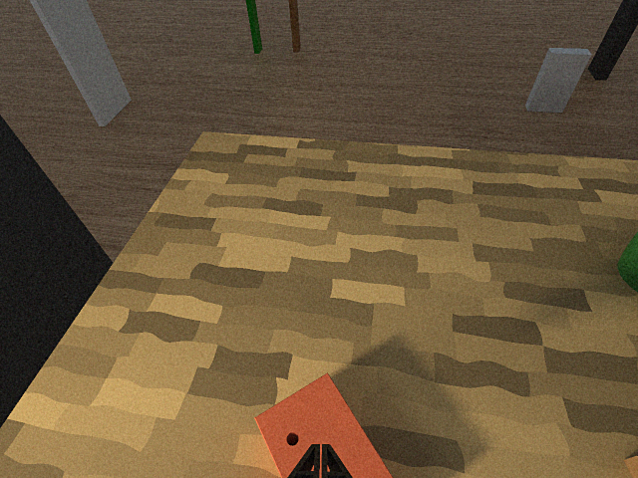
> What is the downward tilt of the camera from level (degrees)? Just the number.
49
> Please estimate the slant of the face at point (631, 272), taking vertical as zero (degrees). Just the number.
8
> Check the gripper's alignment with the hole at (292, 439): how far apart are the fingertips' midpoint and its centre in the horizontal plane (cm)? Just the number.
2.2
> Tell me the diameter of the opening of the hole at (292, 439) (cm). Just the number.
0.7
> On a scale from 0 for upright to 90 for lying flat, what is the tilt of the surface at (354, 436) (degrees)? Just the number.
90
